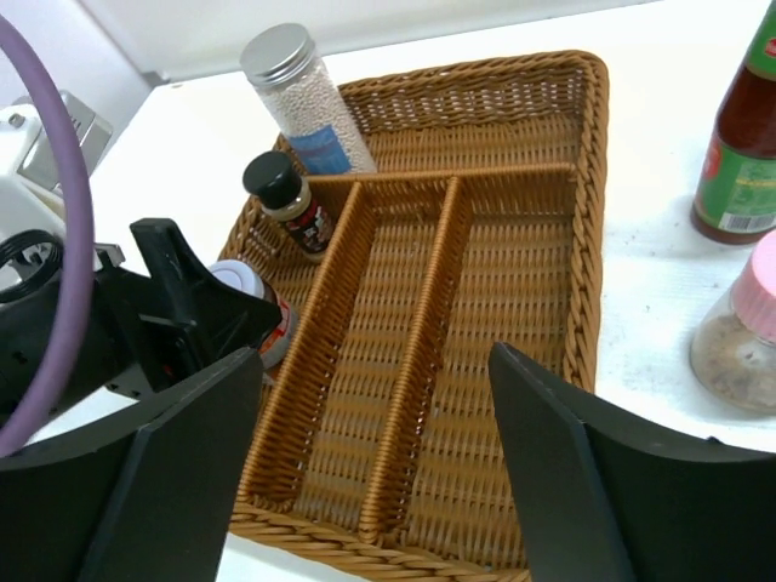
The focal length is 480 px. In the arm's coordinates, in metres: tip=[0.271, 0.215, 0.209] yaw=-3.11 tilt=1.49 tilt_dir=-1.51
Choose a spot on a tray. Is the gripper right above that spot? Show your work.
Tray: pixel (464, 247)
Going straight down, the gripper lands at: (488, 486)
Offset right in the picture: about 0.006 m, ignoring height (the point only appears left of the landing spot because of the viewpoint)
Offset up in the picture: about 0.180 m
Picture right, in the arm's axes = (cos(yaw), sin(yaw)) = (cos(-3.11), sin(-3.11)) = (-1.000, -0.032)
Picture up, in the arm's axes = (-sin(yaw), cos(yaw)) = (0.032, -1.000)
Move = offset right * picture right + offset up * picture up = 0.006 * (-1.000, -0.032) + 0.180 * (0.032, -1.000) = (0.000, -0.180) m
Target = tip + move = (0.271, 0.215) + (0.000, -0.180) = (0.271, 0.035) m
Distance to move = sqrt(0.000^2 + (-0.180)^2) = 0.180 m
Lined up (within 0.02 m)? 0.180 >= 0.02, so no
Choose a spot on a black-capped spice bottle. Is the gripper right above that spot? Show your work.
Black-capped spice bottle: pixel (270, 178)
Going straight down, the gripper lands at: (488, 486)
Offset right in the picture: about -0.110 m
Offset up in the picture: about 0.199 m
Picture right, in the arm's axes = (cos(yaw), sin(yaw)) = (cos(-3.11), sin(-3.11)) = (-1.000, -0.032)
Picture up, in the arm's axes = (-sin(yaw), cos(yaw)) = (0.032, -1.000)
Move = offset right * picture right + offset up * picture up = -0.110 * (-1.000, -0.032) + 0.199 * (0.032, -1.000) = (0.116, -0.195) m
Target = tip + move = (0.271, 0.215) + (0.116, -0.195) = (0.387, 0.020) m
Distance to move = sqrt(0.116^2 + (-0.195)^2) = 0.227 m
Lined up (within 0.02 m)? 0.227 >= 0.02, so no
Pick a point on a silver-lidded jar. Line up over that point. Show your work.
Silver-lidded jar: pixel (281, 63)
Going straight down, the gripper lands at: (488, 486)
Offset right in the picture: about -0.082 m
Offset up in the picture: about 0.260 m
Picture right, in the arm's axes = (cos(yaw), sin(yaw)) = (cos(-3.11), sin(-3.11)) = (-1.000, -0.032)
Picture up, in the arm's axes = (-sin(yaw), cos(yaw)) = (0.032, -1.000)
Move = offset right * picture right + offset up * picture up = -0.082 * (-1.000, -0.032) + 0.260 * (0.032, -1.000) = (0.090, -0.257) m
Target = tip + move = (0.271, 0.215) + (0.090, -0.257) = (0.361, -0.042) m
Distance to move = sqrt(0.090^2 + (-0.257)^2) = 0.272 m
Lined up before the move (within 0.02 m)? 0.272 >= 0.02, so no
